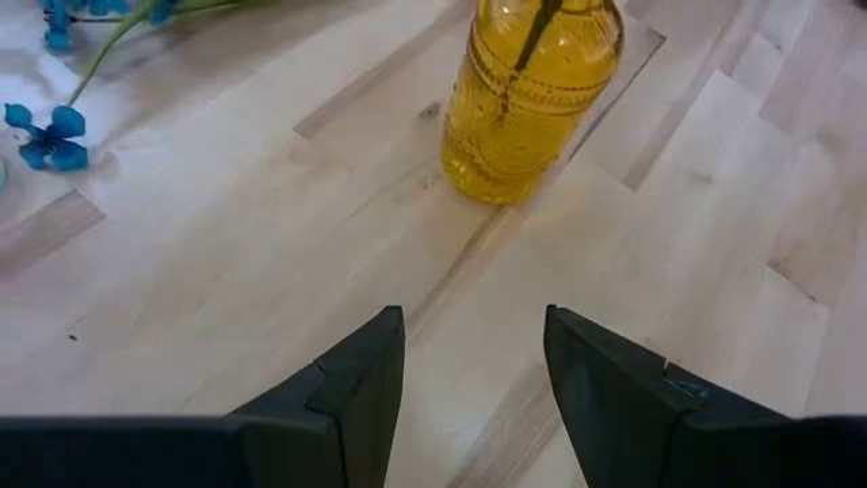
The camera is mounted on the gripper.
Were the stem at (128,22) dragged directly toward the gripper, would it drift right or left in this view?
Right.

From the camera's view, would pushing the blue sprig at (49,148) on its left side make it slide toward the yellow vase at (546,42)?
Yes.

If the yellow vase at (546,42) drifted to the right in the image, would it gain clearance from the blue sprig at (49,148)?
Yes.

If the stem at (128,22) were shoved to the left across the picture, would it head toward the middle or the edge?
The edge.

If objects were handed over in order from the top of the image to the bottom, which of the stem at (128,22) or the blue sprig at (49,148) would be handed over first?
The stem.

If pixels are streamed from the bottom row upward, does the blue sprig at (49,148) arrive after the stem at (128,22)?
No.

